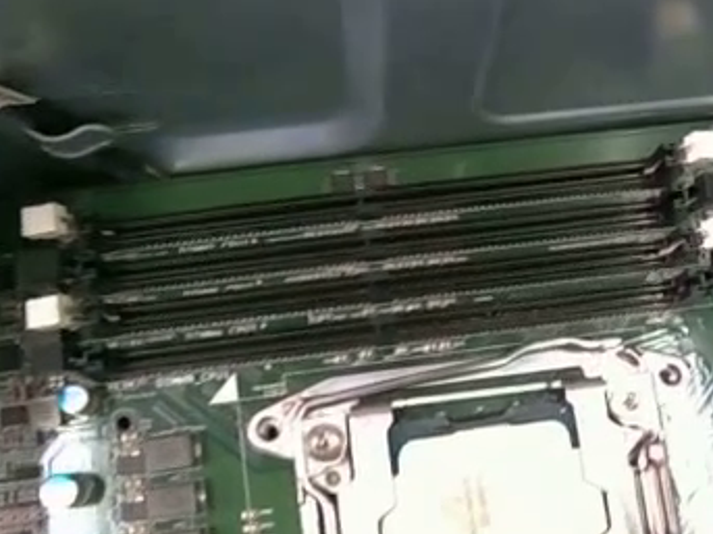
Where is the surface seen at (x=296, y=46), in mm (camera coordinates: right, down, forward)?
(-11, -41, 160)

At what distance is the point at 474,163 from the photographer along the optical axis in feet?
0.659

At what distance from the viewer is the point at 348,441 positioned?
0.182 meters

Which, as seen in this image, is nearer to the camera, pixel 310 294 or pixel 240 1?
pixel 240 1

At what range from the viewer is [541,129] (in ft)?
0.663

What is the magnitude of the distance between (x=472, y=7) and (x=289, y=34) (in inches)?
1.32

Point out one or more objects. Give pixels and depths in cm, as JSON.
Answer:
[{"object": "cpu", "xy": [493, 524], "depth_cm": 17.3}]

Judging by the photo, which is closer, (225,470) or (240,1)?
(240,1)

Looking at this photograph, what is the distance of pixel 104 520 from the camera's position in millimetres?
183

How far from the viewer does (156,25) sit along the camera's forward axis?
150 mm

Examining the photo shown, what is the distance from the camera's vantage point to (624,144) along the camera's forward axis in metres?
0.200

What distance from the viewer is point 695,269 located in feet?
0.603

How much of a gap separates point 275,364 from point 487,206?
63mm

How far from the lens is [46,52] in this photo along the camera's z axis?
15.6cm

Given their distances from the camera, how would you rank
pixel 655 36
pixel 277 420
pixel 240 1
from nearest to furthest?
pixel 240 1 < pixel 655 36 < pixel 277 420

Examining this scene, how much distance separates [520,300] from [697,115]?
0.067 meters

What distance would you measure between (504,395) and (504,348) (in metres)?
0.012

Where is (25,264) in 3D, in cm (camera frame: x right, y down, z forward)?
(-7.0, 0.0, 18.2)
